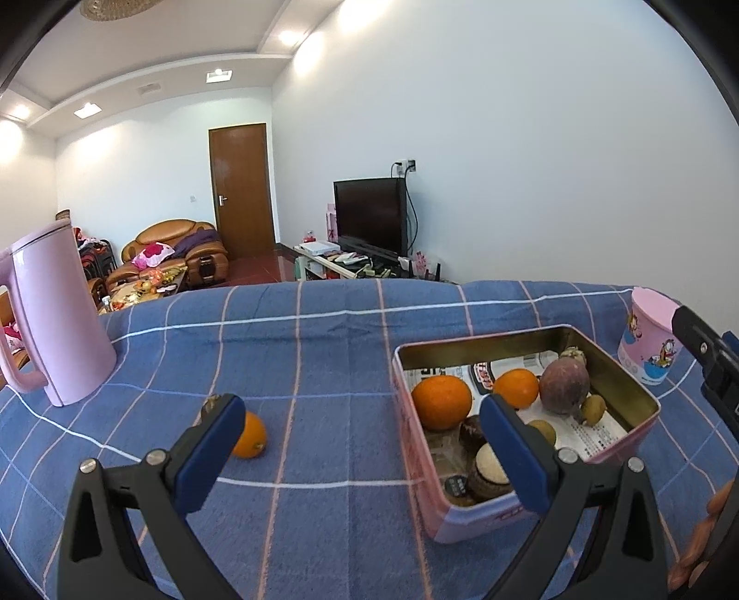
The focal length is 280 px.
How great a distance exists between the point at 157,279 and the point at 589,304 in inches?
86.02

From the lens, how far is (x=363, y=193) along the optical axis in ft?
5.501

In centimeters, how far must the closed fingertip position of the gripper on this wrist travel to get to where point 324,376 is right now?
14.0

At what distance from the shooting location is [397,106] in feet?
4.521

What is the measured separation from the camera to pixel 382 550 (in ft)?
0.391

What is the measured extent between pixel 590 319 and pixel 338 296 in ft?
1.053

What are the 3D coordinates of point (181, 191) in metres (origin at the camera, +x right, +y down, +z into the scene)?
(-2.542, -1.753, 3.120)

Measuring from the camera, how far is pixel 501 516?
0.354 ft

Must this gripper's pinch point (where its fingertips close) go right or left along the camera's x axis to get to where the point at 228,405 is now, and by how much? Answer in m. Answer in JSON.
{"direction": "left", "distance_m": 0.048}

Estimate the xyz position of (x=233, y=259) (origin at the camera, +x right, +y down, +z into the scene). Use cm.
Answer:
(-191.9, -84.5, 388.6)

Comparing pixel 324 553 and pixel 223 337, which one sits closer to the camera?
pixel 324 553

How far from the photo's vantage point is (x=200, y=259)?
271.4 cm

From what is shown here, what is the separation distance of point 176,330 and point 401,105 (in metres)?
1.732

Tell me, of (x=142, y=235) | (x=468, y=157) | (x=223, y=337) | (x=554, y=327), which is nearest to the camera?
(x=554, y=327)

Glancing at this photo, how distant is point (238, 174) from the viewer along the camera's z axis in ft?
11.513

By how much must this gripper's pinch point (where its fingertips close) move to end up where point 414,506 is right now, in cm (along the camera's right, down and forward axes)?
(3.4, 8.6, 1.7)

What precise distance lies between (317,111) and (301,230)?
1.428 meters

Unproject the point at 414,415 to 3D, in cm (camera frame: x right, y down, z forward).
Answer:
(3.2, 6.0, 16.1)

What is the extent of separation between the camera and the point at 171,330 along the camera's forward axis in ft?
0.968

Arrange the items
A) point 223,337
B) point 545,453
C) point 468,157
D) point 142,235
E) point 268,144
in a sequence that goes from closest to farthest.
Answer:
1. point 545,453
2. point 223,337
3. point 468,157
4. point 142,235
5. point 268,144

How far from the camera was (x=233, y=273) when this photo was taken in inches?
128.65

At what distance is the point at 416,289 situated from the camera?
0.307 metres

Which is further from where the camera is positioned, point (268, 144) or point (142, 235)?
point (268, 144)

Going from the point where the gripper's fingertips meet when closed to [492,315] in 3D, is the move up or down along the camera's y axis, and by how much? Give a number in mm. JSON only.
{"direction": "up", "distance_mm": 35}

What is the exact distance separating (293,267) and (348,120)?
1.940 meters

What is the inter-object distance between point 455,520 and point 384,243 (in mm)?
1641

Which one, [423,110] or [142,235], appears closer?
[423,110]
